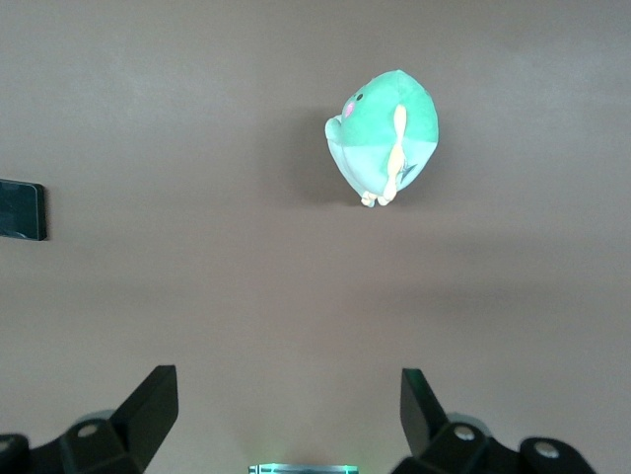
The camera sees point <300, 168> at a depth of 0.56m.
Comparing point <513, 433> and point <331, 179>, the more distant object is point <513, 433>.
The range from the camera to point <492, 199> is 0.57m.
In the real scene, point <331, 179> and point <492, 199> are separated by 0.24m, point to point.
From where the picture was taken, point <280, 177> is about 0.56m away.
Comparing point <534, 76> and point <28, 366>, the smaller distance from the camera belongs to point <534, 76>.
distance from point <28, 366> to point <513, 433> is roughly 0.83m
